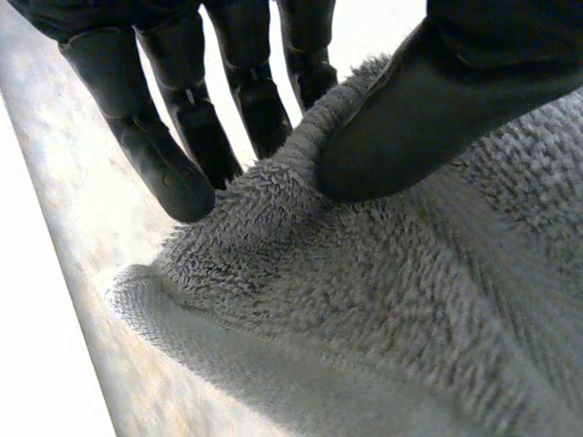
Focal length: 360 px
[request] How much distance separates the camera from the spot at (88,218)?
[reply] about 0.616 m
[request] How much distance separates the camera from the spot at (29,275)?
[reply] about 0.575 m
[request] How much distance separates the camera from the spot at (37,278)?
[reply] about 0.575 m
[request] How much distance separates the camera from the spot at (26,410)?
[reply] about 0.499 m
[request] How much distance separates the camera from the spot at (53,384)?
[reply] about 0.514 m
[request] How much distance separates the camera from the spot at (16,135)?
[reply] about 0.690 m
